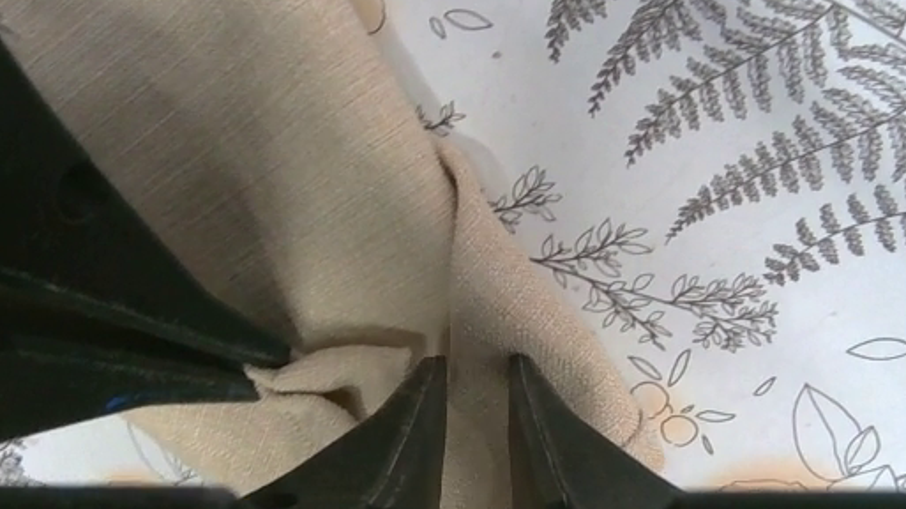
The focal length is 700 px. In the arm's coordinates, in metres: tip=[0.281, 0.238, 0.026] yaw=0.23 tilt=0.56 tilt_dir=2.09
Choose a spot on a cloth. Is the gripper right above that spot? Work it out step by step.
Cloth: pixel (175, 16)
Spot straight below the gripper: (475, 368)
Error right in the picture ≈ -0.062 m
Error up in the picture ≈ 0.072 m
Picture right, in the arm's axes = (cos(yaw), sin(yaw)) = (cos(0.23), sin(0.23)) = (0.974, 0.228)
Picture up, in the arm's axes = (-sin(yaw), cos(yaw)) = (-0.228, 0.974)
Move = error right * picture right + error up * picture up = -0.062 * (0.974, 0.228) + 0.072 * (-0.228, 0.974) = (-0.077, 0.056) m
Goal = tip + move = (0.281, 0.238) + (-0.077, 0.056) = (0.204, 0.294) m
Length of the move = sqrt((-0.077)^2 + 0.056^2) = 0.095 m
Lined up (within 0.02 m)? 0.095 >= 0.02, so no
